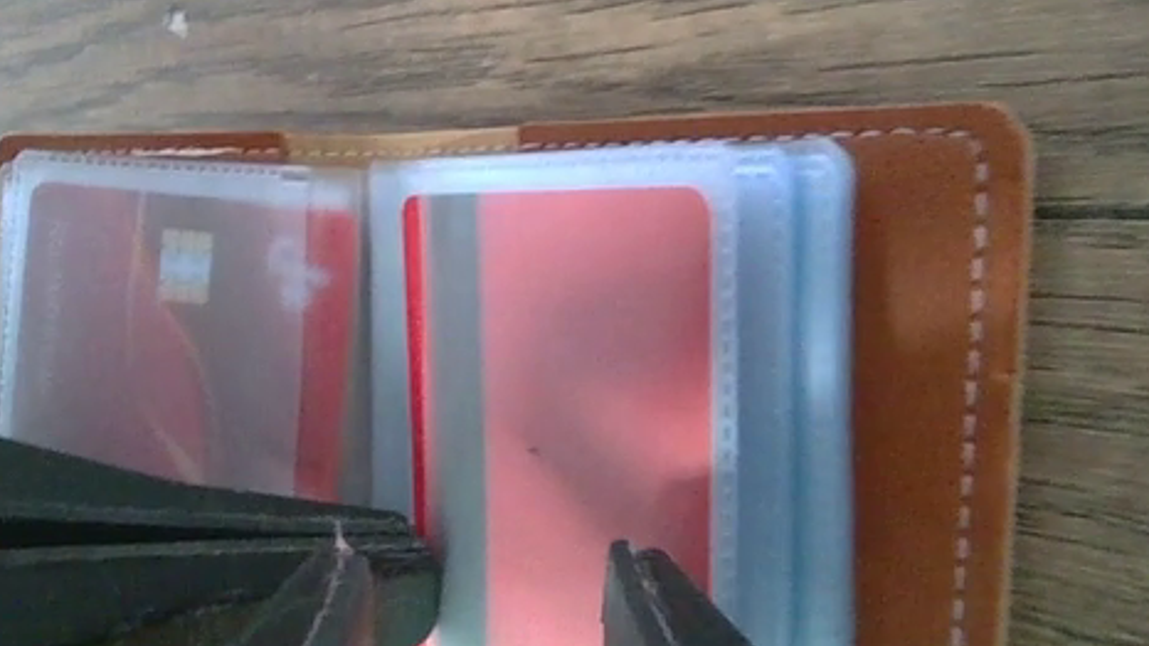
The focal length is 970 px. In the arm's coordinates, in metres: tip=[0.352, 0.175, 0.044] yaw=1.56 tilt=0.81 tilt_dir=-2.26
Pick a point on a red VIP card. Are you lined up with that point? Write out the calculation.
Red VIP card: pixel (176, 339)
Spot straight below the gripper: (591, 564)
Offset right in the image: about -0.067 m
Offset up in the image: about 0.023 m
Image right, in the arm's axes = (cos(yaw), sin(yaw)) = (cos(1.56), sin(1.56)) = (0.011, 1.000)
Image up, in the arm's axes = (-sin(yaw), cos(yaw)) = (-1.000, 0.011)
Move = offset right * image right + offset up * image up = -0.067 * (0.011, 1.000) + 0.023 * (-1.000, 0.011) = (-0.024, -0.067) m
Target = tip + move = (0.352, 0.175) + (-0.024, -0.067) = (0.328, 0.108) m
Length of the move = sqrt((-0.024)^2 + (-0.067)^2) = 0.071 m
Lined up (within 0.02 m)? 0.071 >= 0.02, so no
